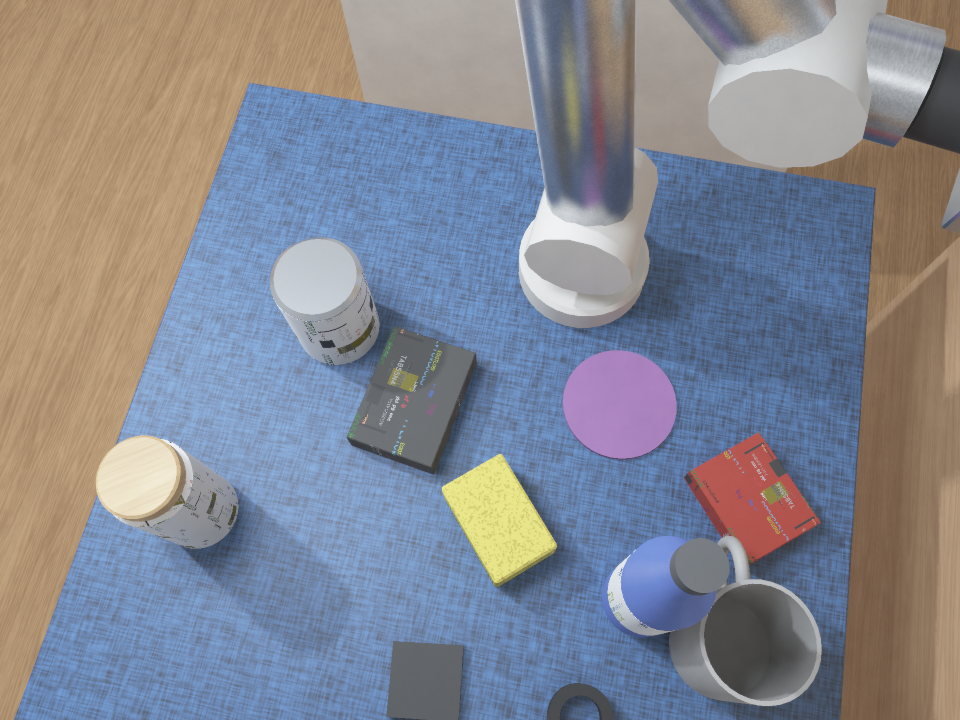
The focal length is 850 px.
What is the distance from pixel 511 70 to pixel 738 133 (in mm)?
737

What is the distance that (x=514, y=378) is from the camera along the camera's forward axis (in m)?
0.758

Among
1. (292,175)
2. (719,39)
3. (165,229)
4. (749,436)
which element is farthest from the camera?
(165,229)

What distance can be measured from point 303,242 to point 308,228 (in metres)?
0.135

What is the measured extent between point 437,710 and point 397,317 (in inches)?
13.22

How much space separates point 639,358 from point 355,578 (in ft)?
1.015

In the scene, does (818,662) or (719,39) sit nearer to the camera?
(719,39)

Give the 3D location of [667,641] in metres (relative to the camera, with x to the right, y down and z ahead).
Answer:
(0.149, 0.224, 0.679)

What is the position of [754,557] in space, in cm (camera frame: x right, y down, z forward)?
(21.7, 15.6, 67.4)

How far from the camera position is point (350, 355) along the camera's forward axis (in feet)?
2.453

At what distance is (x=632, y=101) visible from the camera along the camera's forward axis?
544 mm

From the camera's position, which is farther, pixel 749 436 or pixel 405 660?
pixel 749 436

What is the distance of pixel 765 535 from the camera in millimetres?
679

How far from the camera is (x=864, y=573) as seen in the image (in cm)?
95.5

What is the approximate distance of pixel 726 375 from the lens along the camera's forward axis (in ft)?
2.475

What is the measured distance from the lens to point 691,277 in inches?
31.02

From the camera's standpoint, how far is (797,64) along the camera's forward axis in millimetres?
455
